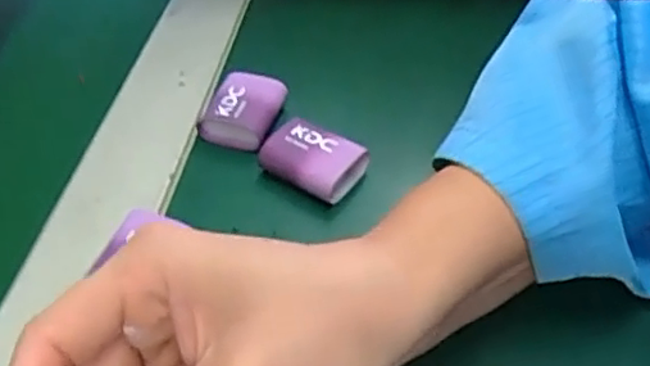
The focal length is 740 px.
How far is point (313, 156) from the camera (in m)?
0.34
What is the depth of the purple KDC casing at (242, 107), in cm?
38.1
